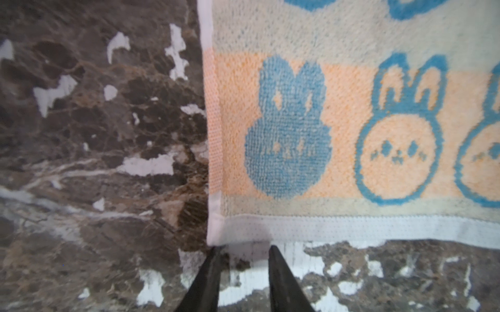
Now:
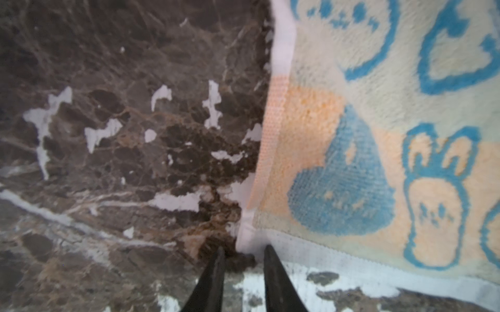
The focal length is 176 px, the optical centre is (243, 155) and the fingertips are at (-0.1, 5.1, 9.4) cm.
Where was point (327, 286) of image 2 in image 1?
[314, 241]
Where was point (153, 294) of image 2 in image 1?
[134, 269]
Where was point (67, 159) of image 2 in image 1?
[17, 126]
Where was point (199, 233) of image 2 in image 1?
[177, 198]
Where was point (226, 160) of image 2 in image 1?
[198, 114]
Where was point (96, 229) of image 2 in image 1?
[62, 204]
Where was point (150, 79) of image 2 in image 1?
[103, 25]
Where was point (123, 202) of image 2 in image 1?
[88, 170]
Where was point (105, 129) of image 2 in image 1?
[57, 88]
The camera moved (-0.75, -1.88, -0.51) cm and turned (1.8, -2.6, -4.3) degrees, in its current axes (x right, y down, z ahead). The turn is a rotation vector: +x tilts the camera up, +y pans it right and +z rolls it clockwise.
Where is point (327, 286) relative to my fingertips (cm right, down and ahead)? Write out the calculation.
Same point in image 1: (314, 241)
Lens distortion: small, but non-square pixels can throw off triangulation
Estimated depth ≈ 10.2 cm
Right of the camera ≈ 4.9 cm
Down from the camera ≈ 7.1 cm
Offset = (right, down, depth) − fingertips = (4.9, 7.1, 10.2) − (-0.1, 5.1, 9.4) = (5.0, 2.0, 0.8) cm
Between the fingers? no
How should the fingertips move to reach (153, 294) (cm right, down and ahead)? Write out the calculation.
Same point in image 1: (134, 269)
Lens distortion: small
With the camera's turn undone = (134, 269) rotated by (-1.8, 2.6, 4.3) degrees = (134, 265)
Shift in y = 265 − 294 = -29 px
Pixels from centre = 265 − 155 = 110 px
Depth = (focal length × move down − pixels from centre × move ahead) / shift = (176 × (-1.88) − 110 × (-0.51)) / (-29) = (-330.88 − (-56.1)) / (-29) = -274.78 / (-29) = 9.5 cm
Right of the camera ≈ -4.8 cm
Down from the camera ≈ 7.1 cm
Offset = (right, down, depth) − fingertips = (-4.8, 7.1, 9.5) − (-0.1, 5.1, 9.4) = (-4.7, 2.0, 0.1) cm
Between the fingers? maybe
